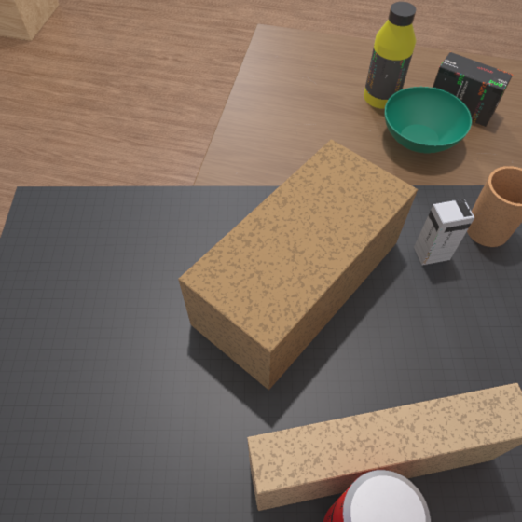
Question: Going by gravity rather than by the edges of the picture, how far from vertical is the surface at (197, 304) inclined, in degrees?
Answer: 0

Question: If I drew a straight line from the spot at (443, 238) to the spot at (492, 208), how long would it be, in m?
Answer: 0.063

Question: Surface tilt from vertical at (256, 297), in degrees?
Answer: 90

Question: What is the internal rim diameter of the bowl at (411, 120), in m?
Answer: 0.103

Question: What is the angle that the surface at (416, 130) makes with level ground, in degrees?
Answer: 0

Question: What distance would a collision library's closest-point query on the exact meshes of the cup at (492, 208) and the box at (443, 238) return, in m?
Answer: 0.033

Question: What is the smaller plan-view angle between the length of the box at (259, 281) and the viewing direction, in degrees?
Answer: 41

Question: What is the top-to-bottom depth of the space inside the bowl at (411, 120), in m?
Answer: 0.038

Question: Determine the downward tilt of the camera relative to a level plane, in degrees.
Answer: 58

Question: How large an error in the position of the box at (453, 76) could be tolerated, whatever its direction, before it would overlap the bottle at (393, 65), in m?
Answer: 0.037

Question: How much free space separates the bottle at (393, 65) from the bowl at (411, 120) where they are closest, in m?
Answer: 0.014

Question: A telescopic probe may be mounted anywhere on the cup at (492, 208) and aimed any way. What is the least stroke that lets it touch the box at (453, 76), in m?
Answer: 0.145

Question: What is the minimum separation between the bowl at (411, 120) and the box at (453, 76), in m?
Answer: 0.016

